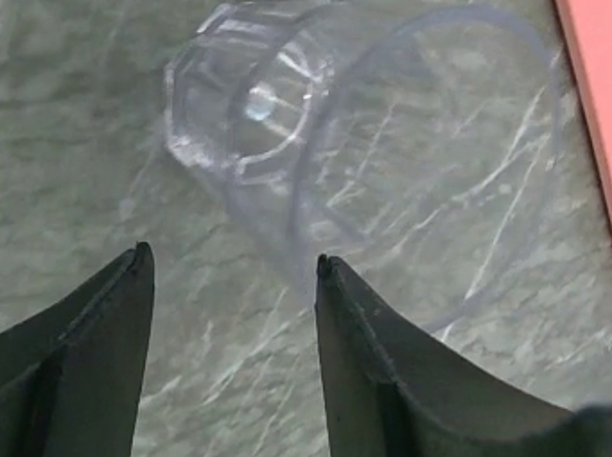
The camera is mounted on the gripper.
1. I want the one farther from the camera, pixel (584, 2) or pixel (354, 60).
pixel (584, 2)
2. How far from the camera would you say pixel (133, 226) is?
22.6 cm
3. Give me the depth of pixel (6, 180).
19.6 cm
4. Need to know if pixel (171, 269) is further from the camera than pixel (307, 275). (yes/no)
no
5. I'd like to know the distance between pixel (6, 180) and pixel (133, 226).
4.4 cm
6. the depth at pixel (259, 155)?
24.0 cm
7. Using depth, how far is pixel (307, 275) from pixel (354, 60)?
8.5 cm
